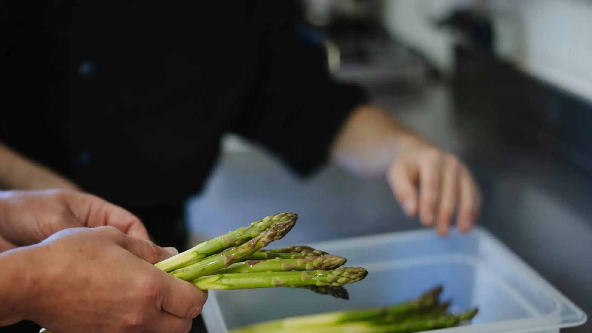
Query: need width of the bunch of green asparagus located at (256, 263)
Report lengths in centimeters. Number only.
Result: 4.7
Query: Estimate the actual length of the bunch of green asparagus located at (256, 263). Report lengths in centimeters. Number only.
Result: 24.4
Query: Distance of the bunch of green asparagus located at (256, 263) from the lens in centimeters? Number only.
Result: 77.8
